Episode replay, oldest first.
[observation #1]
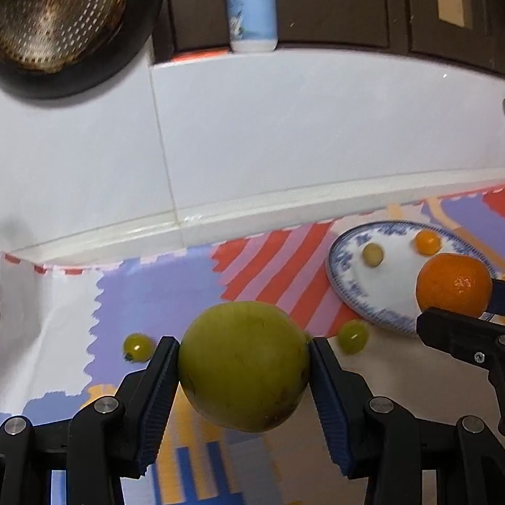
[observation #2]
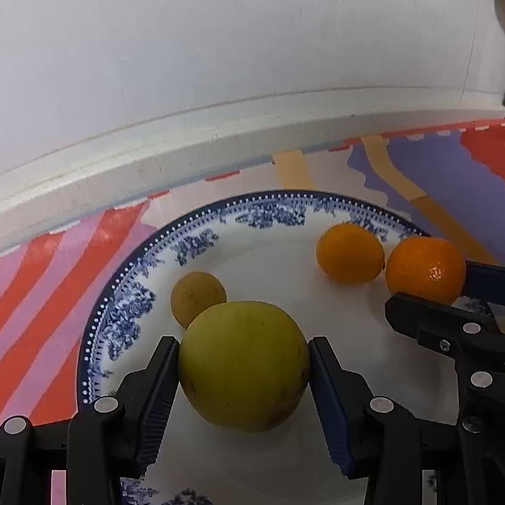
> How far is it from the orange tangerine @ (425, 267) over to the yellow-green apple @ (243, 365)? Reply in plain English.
0.092 m
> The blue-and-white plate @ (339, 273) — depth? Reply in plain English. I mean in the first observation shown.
0.347 m, roughly.
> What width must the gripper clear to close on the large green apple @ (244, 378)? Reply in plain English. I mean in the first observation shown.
Looks like 0.045 m.
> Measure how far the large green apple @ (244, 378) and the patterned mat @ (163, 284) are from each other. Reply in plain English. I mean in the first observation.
Looks like 0.296 m.
